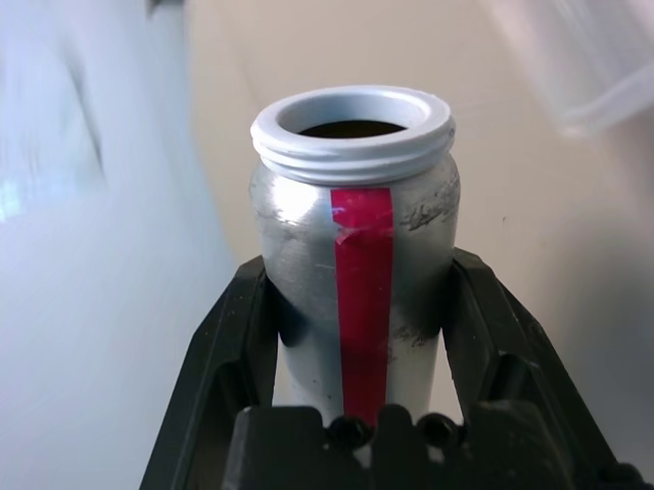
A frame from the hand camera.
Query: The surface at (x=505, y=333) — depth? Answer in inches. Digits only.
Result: 3.1
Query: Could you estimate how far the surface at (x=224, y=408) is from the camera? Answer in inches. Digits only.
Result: 3.1
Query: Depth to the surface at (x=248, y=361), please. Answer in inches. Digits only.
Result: 3.1
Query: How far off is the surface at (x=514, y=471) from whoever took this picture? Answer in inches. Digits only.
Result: 2.1
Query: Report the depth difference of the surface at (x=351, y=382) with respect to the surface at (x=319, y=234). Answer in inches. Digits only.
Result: 0.8
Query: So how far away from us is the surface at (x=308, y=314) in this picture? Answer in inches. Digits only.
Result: 3.7
